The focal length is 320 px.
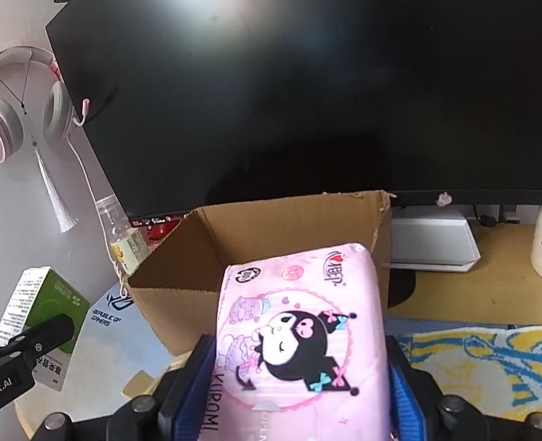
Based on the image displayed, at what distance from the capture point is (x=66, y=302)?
0.183 metres

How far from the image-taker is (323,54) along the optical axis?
0.823 feet

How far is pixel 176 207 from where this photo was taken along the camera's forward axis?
420 mm

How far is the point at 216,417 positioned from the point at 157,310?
20.1 centimetres

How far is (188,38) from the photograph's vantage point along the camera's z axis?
278 millimetres

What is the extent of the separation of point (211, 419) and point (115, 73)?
0.385 m

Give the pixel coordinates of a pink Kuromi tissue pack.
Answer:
[298,370]

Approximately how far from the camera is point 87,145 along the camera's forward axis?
0.474m

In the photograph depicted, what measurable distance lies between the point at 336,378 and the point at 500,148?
270 millimetres

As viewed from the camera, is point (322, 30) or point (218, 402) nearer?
point (218, 402)

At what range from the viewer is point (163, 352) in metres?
0.332

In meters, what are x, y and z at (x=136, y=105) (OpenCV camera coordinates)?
(-0.164, -0.143, 0.345)

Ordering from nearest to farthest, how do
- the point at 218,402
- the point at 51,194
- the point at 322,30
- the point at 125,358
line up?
the point at 218,402 → the point at 322,30 → the point at 125,358 → the point at 51,194

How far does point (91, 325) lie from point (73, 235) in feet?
0.553

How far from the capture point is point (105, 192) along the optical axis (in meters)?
0.494

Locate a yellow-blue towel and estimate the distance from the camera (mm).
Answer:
(528, 408), 148 mm

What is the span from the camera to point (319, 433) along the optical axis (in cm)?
7.2

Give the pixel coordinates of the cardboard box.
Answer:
(278, 248)

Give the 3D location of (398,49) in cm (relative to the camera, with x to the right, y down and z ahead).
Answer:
(10.3, -14.8, 22.4)

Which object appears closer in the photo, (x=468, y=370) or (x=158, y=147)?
(x=468, y=370)

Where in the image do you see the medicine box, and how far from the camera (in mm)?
(40, 310), 163 mm
